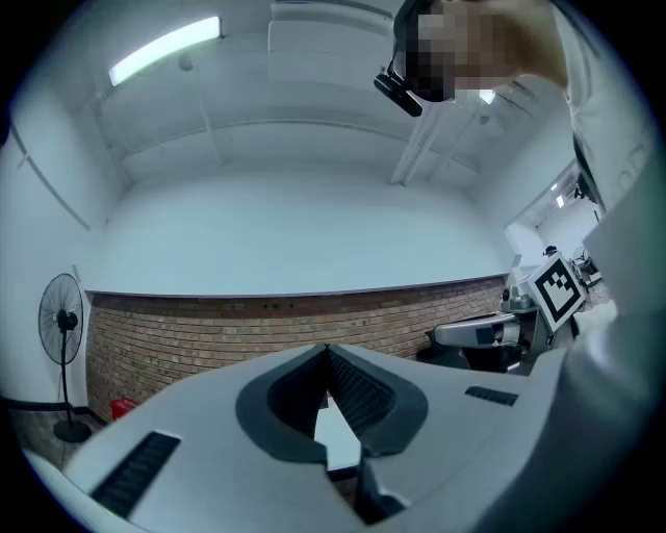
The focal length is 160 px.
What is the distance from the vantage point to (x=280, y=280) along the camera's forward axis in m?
1.08

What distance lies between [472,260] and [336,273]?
178.1cm

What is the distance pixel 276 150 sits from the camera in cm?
162.1

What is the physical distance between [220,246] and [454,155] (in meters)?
3.36

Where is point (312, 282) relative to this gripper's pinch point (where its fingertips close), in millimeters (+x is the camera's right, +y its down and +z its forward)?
(-148, 62, 1003)

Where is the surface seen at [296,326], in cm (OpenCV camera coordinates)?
(-26.4, 43.7, 108.9)

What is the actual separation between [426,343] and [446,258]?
0.92 m

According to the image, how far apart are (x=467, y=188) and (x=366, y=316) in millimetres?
3368

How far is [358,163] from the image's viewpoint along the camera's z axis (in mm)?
1932

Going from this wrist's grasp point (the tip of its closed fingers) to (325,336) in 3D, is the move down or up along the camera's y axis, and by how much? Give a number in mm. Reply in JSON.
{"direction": "down", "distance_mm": 463}

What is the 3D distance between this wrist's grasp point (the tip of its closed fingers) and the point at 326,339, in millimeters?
1089

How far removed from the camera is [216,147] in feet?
4.52

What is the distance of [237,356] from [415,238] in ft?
6.19

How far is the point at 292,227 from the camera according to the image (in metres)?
1.29

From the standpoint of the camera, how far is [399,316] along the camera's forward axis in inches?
49.64

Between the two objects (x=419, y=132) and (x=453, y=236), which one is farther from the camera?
(x=453, y=236)

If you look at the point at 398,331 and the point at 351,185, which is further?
the point at 351,185

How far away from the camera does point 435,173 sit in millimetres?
2061

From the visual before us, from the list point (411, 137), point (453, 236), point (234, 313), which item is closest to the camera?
point (234, 313)

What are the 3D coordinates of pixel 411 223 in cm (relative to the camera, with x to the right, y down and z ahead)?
(88.4, -48.4, 160.9)

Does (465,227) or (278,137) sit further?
(465,227)

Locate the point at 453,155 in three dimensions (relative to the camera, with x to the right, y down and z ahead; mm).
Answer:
(1933, -1780, 1825)

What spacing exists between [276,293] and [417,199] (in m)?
2.05

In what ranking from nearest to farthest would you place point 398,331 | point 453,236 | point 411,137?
point 398,331 < point 411,137 < point 453,236

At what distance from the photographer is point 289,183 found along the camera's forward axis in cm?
153.3

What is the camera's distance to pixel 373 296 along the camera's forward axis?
130.7 centimetres

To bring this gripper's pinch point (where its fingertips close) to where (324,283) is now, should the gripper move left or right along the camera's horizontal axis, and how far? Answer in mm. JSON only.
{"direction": "left", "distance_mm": 67}
